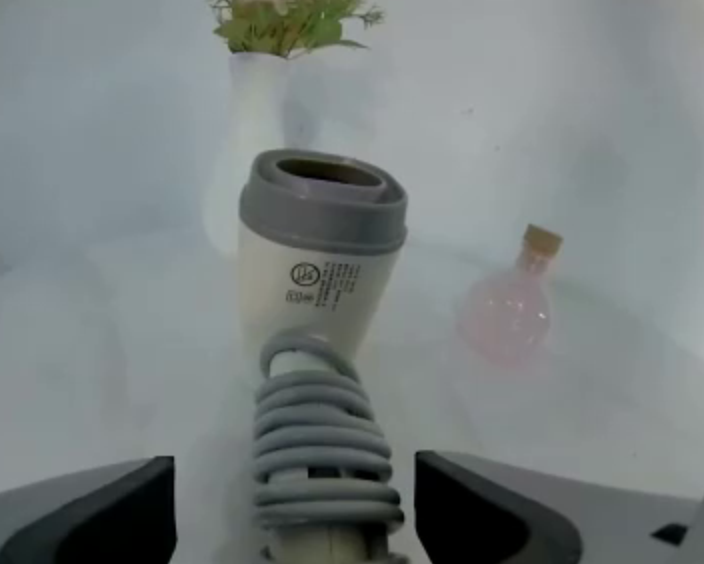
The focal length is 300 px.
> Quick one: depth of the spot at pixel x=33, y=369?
The spot at pixel x=33, y=369 sits about 12 cm away.
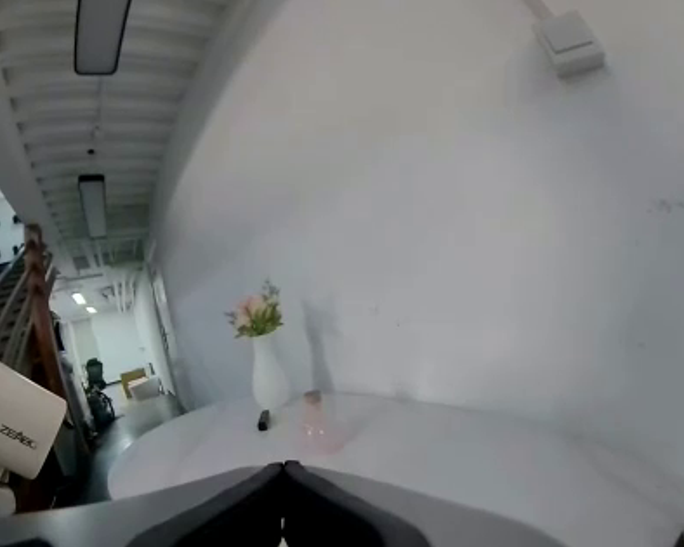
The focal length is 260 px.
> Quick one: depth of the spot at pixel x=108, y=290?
The spot at pixel x=108, y=290 sits about 333 cm away.
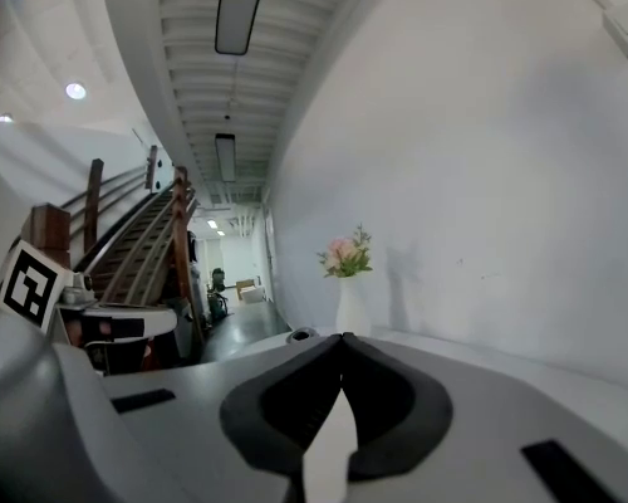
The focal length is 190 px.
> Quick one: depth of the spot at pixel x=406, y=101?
The spot at pixel x=406, y=101 sits about 42 cm away.
